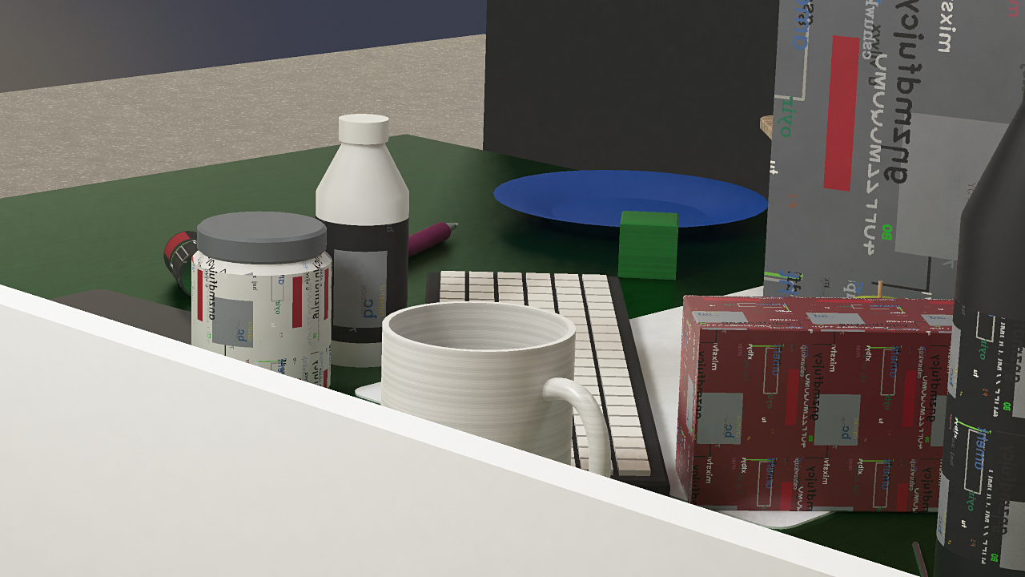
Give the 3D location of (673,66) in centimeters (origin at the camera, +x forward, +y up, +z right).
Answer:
(213.4, 19.3, 14.0)

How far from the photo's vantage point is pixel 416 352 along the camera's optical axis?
111.4cm

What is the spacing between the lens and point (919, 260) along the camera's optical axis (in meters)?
1.397

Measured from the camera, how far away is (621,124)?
2186 millimetres

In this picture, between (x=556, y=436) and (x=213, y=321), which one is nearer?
(x=556, y=436)

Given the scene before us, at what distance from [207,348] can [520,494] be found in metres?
0.546

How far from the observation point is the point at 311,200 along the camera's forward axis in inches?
75.82

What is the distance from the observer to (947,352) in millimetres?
1220

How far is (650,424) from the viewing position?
1.331 m

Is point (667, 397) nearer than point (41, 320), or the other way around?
point (41, 320)

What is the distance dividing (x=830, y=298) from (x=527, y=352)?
0.760ft

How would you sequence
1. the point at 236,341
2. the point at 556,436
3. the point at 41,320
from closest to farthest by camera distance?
the point at 41,320 → the point at 556,436 → the point at 236,341

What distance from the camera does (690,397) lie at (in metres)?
1.241

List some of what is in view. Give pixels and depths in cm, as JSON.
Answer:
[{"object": "block", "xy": [648, 245], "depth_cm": 169.9}, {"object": "plate", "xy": [625, 190], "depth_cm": 196.2}]

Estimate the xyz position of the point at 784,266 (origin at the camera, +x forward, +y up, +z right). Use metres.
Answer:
(1.440, 0.013, 0.160)

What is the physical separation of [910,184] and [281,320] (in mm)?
364

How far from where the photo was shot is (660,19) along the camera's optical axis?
7.007 ft

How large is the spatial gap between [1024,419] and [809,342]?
0.193 meters
